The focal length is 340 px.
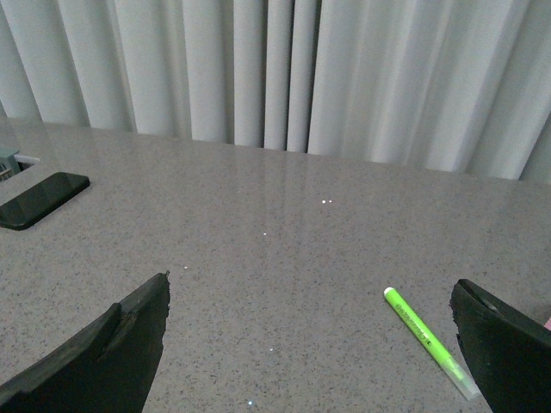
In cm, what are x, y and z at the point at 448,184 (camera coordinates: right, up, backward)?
(32.7, 5.1, -64.7)

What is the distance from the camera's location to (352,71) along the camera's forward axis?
2.140 ft

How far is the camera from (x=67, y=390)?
62 millimetres

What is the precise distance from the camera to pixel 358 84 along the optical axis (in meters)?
0.66

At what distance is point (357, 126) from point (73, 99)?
0.67m

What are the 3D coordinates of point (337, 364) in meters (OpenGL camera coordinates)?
(0.059, -0.146, -0.326)

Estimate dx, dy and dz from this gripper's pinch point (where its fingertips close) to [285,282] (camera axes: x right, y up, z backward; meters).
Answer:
(0.003, -0.065, -0.314)

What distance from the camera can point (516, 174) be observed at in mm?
674

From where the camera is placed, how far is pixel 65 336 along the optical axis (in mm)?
342

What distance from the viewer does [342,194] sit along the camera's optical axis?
23.66 inches

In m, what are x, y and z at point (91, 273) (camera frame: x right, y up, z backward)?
(-0.225, -0.076, -0.418)

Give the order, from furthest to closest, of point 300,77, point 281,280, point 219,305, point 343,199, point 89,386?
point 300,77, point 343,199, point 281,280, point 219,305, point 89,386

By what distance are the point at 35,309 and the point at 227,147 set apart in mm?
492

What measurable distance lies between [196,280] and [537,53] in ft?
2.18

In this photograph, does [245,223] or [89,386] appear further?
[245,223]

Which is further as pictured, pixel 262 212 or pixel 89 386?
pixel 262 212

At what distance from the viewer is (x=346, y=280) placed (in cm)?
42.0

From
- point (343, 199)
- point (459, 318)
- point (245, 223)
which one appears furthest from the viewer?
point (343, 199)

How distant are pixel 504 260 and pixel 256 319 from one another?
0.35 m

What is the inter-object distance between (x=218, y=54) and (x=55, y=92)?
16.87 inches

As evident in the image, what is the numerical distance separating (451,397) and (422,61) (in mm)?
552

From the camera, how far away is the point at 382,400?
0.30 meters

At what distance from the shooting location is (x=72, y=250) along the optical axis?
45.2cm

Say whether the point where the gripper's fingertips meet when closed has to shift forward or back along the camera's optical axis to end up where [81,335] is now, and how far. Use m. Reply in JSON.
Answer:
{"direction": "back", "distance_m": 0.027}

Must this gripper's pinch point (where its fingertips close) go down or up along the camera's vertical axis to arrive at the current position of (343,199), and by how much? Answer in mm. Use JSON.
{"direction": "up", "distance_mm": 42}

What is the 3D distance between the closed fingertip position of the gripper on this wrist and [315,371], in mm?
254

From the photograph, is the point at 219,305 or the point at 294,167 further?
the point at 294,167
